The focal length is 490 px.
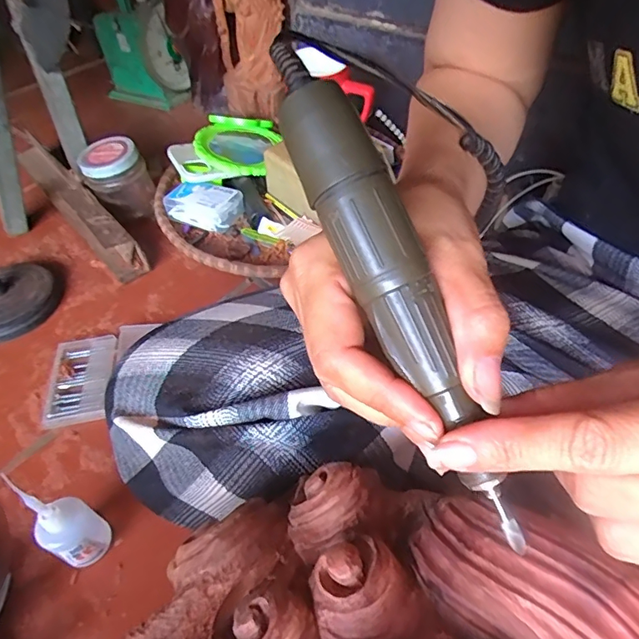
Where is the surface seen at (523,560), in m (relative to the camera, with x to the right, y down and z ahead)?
(0.068, 0.080, 0.163)

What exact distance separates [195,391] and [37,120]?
0.81m

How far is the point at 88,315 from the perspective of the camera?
1.764 ft

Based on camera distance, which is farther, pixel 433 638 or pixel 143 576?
pixel 143 576

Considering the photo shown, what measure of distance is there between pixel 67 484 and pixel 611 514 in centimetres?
41.0

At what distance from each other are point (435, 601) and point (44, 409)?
411 millimetres

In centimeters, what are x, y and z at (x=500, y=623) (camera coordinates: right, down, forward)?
(5.8, 9.7, 15.6)

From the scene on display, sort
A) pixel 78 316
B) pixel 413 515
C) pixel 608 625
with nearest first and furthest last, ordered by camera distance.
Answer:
pixel 608 625, pixel 413 515, pixel 78 316

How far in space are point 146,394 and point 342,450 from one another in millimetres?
119

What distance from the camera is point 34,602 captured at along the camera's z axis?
35.4cm

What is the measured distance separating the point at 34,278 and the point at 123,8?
1.571 feet

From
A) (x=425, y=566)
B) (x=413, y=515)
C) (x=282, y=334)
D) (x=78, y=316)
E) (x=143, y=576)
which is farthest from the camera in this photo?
(x=78, y=316)

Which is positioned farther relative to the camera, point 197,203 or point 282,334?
point 197,203

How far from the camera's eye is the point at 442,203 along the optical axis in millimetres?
192

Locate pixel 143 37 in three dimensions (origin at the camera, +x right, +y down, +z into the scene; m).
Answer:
(-0.284, -0.455, 0.787)

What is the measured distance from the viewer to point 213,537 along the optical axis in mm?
207

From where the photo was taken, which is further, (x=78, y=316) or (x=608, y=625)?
(x=78, y=316)

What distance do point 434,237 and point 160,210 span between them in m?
0.50

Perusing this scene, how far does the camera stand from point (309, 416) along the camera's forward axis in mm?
261

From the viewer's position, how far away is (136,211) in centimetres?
63.1

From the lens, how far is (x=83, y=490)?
0.41 meters

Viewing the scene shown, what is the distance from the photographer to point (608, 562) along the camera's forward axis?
0.16 m

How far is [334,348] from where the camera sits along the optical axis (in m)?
0.16
